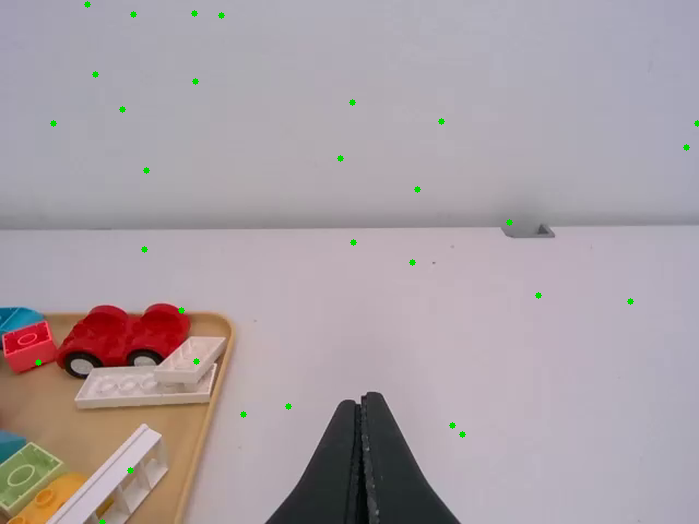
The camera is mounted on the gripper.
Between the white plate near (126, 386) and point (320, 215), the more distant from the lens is point (320, 215).
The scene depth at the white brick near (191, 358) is 333 mm.
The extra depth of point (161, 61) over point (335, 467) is 413 mm.
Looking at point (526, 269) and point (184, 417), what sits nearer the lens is point (184, 417).
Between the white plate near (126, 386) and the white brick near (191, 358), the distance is 49 mm.
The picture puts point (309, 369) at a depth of 359 mm.
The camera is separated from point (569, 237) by 558 mm.
